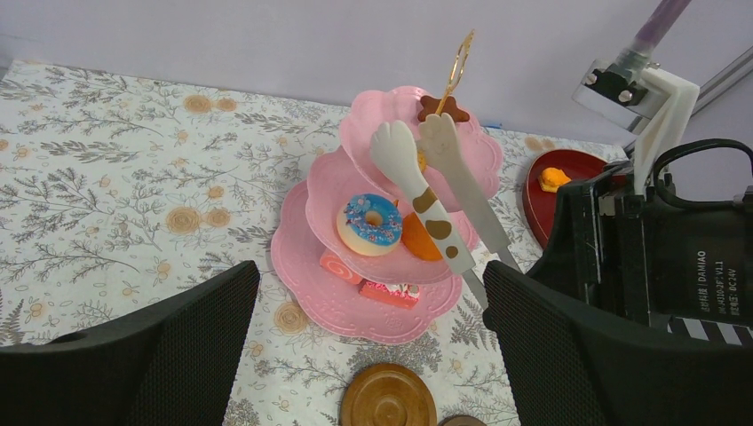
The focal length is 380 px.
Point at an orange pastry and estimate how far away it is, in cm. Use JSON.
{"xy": [417, 242], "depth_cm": 40.8}
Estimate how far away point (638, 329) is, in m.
0.080
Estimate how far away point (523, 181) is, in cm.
69.2
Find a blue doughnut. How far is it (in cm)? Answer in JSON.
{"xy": [371, 223], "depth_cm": 39.8}
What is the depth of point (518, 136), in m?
0.757
